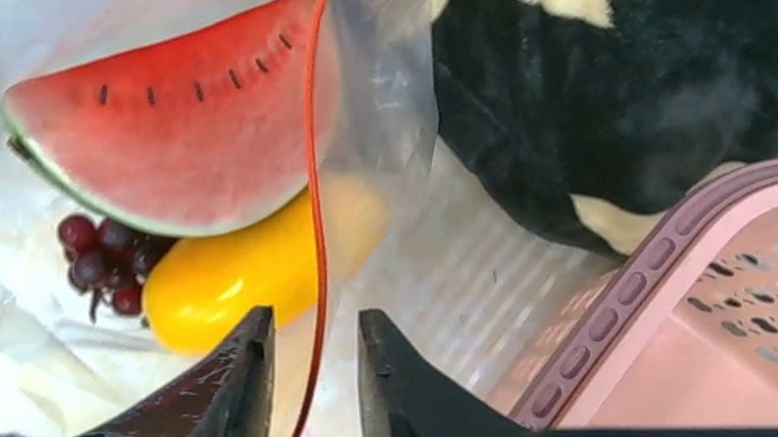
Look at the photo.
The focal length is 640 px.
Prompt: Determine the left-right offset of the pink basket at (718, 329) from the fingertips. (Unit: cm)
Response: right by 21.7 cm

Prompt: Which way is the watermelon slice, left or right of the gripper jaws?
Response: left

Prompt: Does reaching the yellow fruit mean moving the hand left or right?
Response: left

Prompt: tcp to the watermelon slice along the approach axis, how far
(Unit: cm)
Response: approx. 9.8 cm

